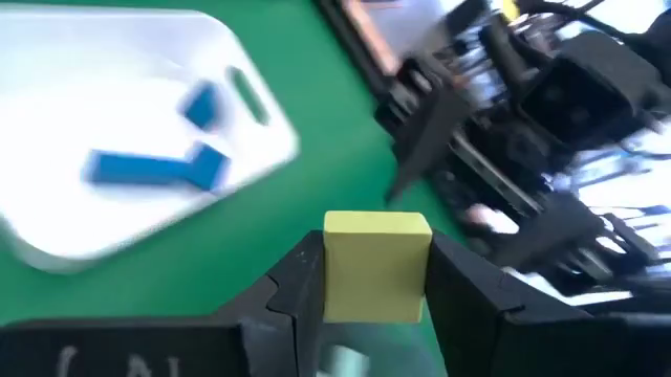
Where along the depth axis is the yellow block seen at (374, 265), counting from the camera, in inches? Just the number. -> 3.8
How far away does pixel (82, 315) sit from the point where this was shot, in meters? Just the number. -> 0.213
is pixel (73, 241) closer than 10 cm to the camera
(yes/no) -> No
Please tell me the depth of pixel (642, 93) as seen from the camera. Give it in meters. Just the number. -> 0.170
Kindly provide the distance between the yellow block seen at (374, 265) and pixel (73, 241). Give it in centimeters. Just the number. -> 22.3
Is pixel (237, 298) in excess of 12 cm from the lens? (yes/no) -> No
